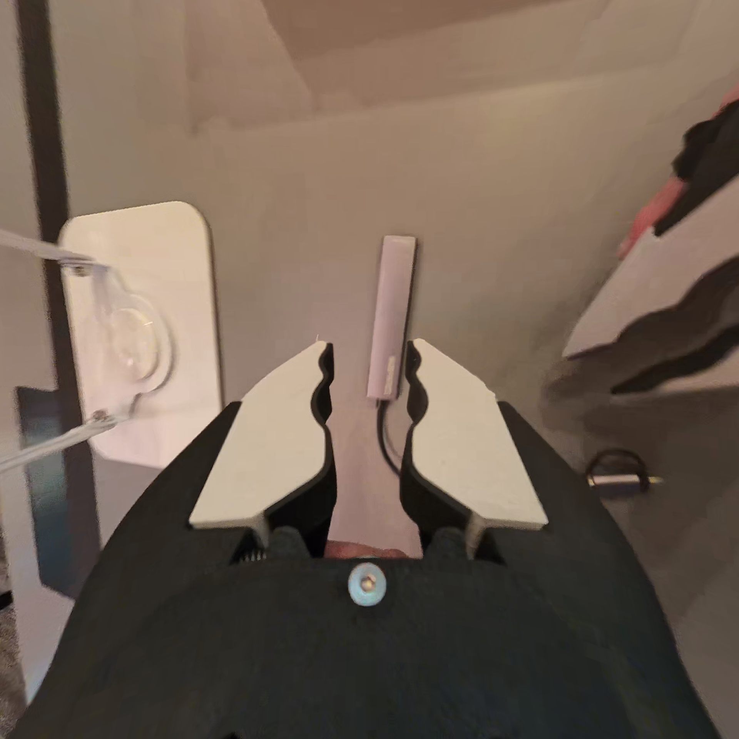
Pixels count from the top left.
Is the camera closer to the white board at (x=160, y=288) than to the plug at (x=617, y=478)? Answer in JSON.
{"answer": false}
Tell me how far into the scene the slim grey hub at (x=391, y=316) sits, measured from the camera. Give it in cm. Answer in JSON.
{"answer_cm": 20}
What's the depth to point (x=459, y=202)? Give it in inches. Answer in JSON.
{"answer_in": 7}
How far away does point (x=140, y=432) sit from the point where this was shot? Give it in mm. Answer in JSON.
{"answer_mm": 289}
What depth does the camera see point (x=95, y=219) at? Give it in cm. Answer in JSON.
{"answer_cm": 27}
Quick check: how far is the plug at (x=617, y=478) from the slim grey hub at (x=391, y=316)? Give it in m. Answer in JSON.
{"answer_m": 0.16}
